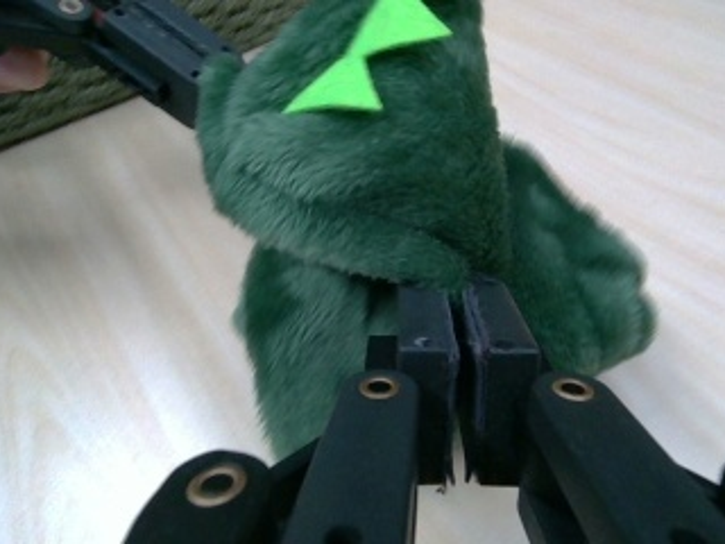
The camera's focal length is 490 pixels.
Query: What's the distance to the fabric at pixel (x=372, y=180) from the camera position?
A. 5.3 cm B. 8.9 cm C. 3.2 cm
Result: B
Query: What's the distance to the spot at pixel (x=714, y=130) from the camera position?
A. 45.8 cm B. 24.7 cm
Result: B
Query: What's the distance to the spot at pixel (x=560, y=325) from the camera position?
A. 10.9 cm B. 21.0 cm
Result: A
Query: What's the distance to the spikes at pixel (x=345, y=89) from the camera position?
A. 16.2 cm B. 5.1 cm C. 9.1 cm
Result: C
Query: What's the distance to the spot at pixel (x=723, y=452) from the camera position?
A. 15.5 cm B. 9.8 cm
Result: A
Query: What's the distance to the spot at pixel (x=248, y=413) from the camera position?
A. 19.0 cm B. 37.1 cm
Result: A
